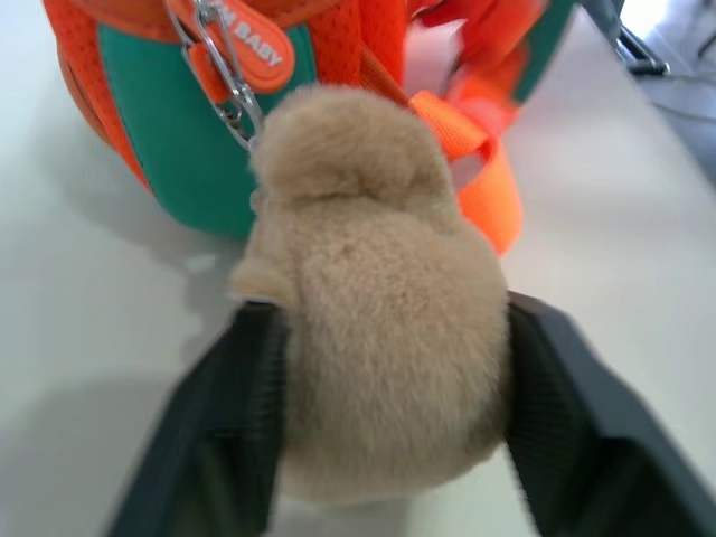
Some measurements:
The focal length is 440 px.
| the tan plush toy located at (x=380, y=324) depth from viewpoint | 0.08 metres |
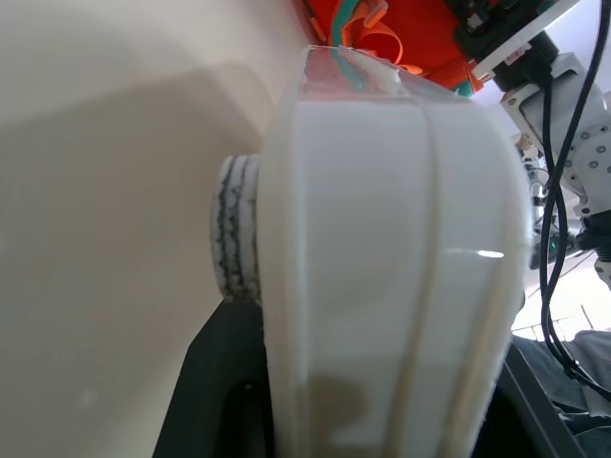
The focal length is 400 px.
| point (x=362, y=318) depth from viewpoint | 0.05 metres |
